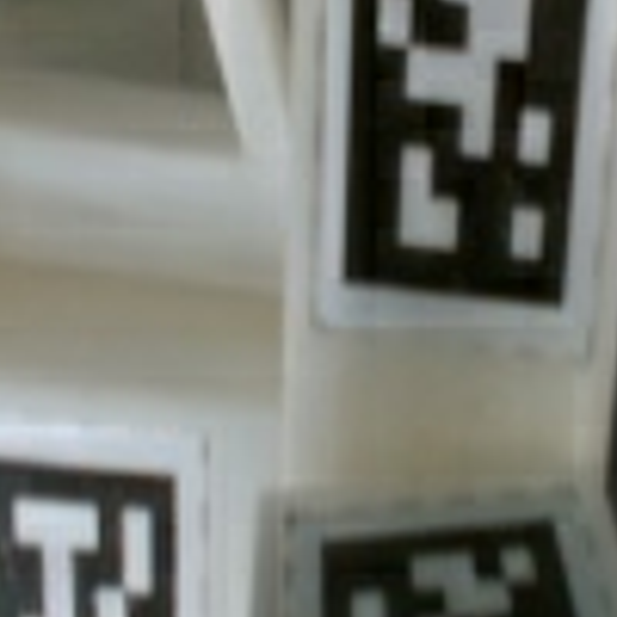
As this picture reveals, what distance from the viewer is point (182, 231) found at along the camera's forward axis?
12.8cm

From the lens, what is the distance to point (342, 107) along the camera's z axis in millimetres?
96

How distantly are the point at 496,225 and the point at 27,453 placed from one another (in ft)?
0.20

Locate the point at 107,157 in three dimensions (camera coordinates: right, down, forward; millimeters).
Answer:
(-26, -11, 127)

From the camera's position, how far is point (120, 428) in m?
0.12

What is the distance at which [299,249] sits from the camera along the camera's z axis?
0.327 feet

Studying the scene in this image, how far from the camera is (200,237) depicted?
0.419ft

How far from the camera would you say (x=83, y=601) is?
128 mm

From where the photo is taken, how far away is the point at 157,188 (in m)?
0.13

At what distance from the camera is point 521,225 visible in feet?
0.32

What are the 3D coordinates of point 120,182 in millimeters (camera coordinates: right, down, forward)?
(-24, -9, 127)

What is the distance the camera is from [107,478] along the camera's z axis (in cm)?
12.4

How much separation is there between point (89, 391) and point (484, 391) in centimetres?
5.0

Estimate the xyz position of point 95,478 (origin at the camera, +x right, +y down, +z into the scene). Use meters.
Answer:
(-0.027, 0.012, 0.125)
